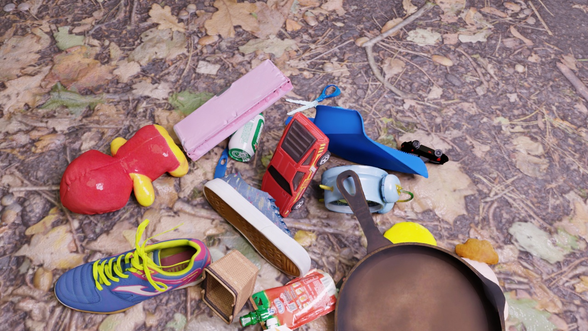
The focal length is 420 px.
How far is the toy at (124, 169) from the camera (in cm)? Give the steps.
Edges: (61, 203), (180, 150)
Real size parallel to the image plane: about 23.0 cm
Size in pixels = sqrt((180 - 61)^2 + (203 - 150)^2) = 130 px
Distance = focal length * real size / size in pixels = 420 * 23.0 / 130 = 74.3 cm
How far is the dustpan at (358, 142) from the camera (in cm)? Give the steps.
Edges: (327, 105), (424, 177)
Real size parallel to the image plane: about 21.6 cm
Size in pixels = sqrt((424 - 327)^2 + (177 - 105)^2) = 121 px
Distance = focal length * real size / size in pixels = 420 * 21.6 / 121 = 75.0 cm
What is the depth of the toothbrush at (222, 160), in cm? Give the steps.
Edges: (226, 146), (219, 178)
Real size parallel to the image plane: about 6.1 cm
Size in pixels = sqrt((226 - 219)^2 + (178 - 146)^2) = 33 px
Distance = focal length * real size / size in pixels = 420 * 6.1 / 33 = 77.6 cm
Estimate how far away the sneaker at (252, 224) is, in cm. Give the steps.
Edges: (215, 178), (309, 270)
Real size parallel to the image plane: about 22.1 cm
Size in pixels = sqrt((309 - 215)^2 + (270 - 178)^2) = 132 px
Distance = focal length * real size / size in pixels = 420 * 22.1 / 132 = 70.3 cm
